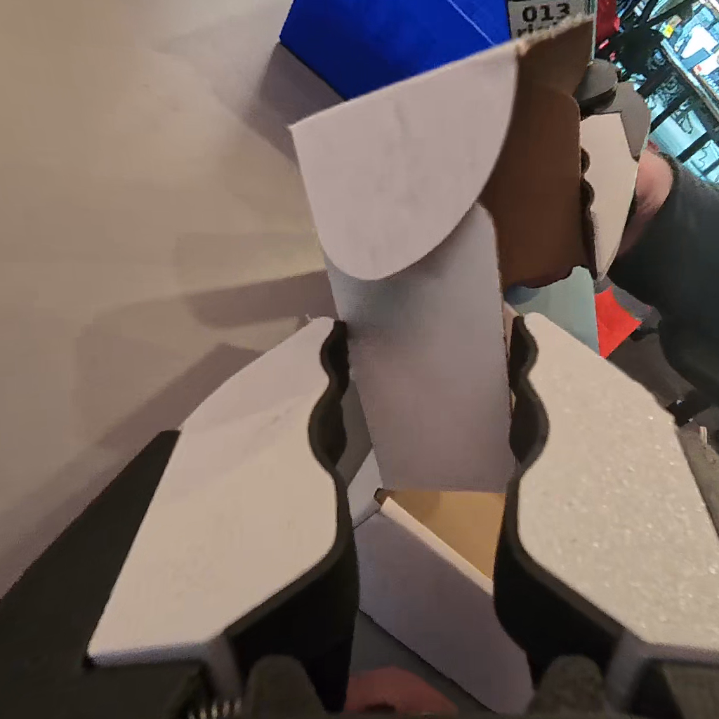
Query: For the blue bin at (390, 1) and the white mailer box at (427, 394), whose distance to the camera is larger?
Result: The blue bin is deeper.
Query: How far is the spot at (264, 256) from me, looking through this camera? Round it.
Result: Looks like 29 centimeters.
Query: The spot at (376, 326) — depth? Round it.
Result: Maybe 13 centimeters.
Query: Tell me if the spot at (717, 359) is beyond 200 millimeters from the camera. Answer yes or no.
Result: yes
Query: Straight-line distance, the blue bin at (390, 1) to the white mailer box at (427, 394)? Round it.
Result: About 35 centimeters.
